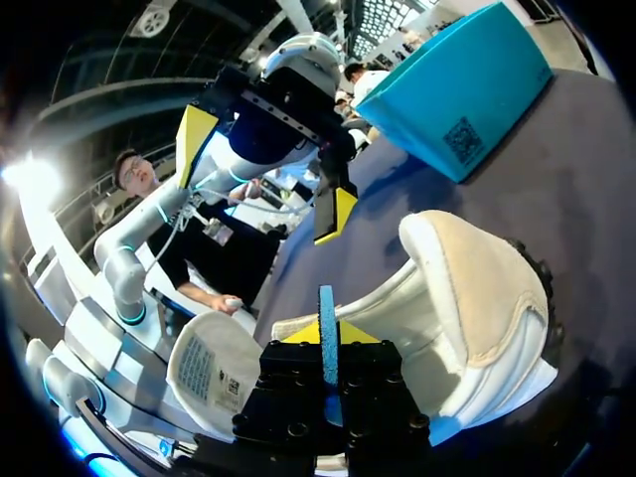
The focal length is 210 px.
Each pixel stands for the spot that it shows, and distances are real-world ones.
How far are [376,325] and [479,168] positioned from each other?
219 millimetres

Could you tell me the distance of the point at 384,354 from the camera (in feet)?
0.24

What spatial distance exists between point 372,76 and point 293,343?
2.25 m

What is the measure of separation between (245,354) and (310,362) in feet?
0.22

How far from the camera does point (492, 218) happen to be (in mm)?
154

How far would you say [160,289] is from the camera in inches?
79.97

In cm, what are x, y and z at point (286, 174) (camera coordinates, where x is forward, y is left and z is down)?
(338.7, 77.8, -119.7)

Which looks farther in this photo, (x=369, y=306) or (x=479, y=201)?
(x=479, y=201)

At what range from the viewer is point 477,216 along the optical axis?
17.2 centimetres

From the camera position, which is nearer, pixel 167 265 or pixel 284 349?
pixel 284 349

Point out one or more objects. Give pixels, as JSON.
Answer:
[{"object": "raised tongue", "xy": [214, 371]}]

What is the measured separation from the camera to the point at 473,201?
185mm

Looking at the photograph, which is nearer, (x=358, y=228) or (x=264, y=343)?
(x=358, y=228)

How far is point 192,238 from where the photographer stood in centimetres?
77.4

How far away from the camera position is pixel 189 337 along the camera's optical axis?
3.15 inches

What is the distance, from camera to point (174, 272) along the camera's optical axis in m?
0.73

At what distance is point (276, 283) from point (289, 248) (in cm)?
17.5

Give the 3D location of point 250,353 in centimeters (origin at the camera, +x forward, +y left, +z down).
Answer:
(11.2, 5.1, 6.9)
